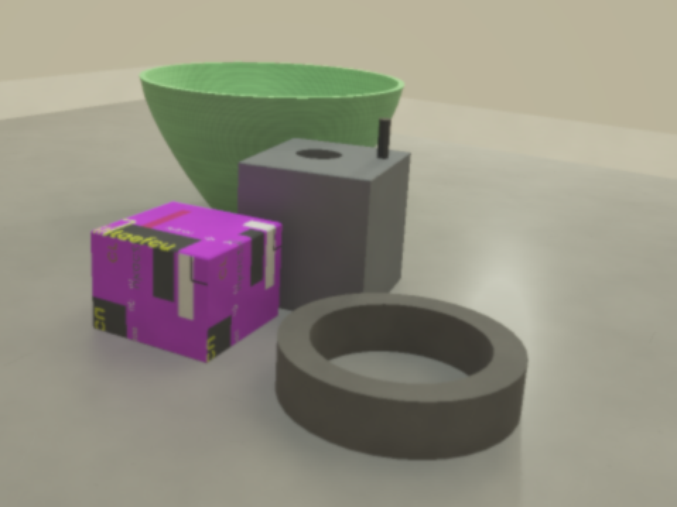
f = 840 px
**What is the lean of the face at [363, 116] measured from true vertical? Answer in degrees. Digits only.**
17

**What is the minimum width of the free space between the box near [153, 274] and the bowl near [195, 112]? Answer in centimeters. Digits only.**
8.2

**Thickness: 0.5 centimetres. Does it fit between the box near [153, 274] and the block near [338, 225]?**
Yes.

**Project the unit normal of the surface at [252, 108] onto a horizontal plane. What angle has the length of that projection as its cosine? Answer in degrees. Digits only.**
13

